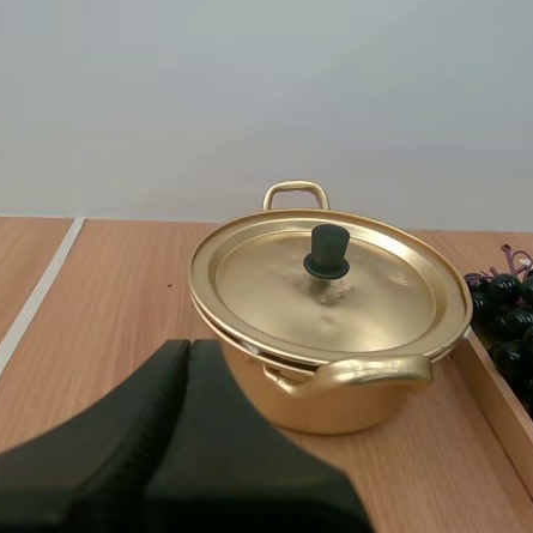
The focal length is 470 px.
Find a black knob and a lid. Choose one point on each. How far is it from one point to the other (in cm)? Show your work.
Black knob: at (326, 264), depth ≈ 27.9 cm
Lid: at (321, 286), depth ≈ 27.1 cm
Difference in the image plane ≈ 1.4 cm
Depth difference = 27.9 - 27.1 = 0.8 cm
Total distance = √(difference in the image plane² + depth difference²) = √(1.4² + 0.8²) = 1.6 cm
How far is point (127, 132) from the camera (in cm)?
44.6
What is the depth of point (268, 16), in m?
0.397
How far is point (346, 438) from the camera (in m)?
0.270
